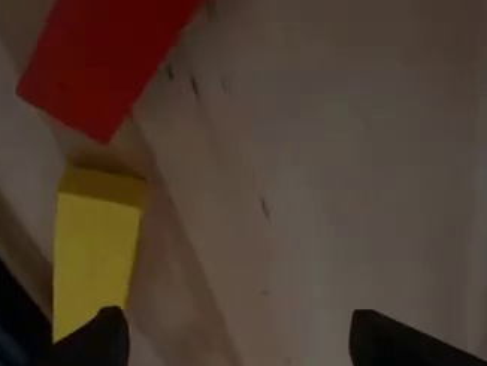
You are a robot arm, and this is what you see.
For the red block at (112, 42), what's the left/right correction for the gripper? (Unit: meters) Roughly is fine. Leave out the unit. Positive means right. -0.03
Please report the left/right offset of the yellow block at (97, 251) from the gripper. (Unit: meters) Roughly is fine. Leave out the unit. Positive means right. -0.04
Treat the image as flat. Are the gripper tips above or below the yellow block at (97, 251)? Below
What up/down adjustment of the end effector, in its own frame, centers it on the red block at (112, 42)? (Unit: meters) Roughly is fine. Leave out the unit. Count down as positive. -0.06
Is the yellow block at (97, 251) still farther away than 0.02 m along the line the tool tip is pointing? Yes
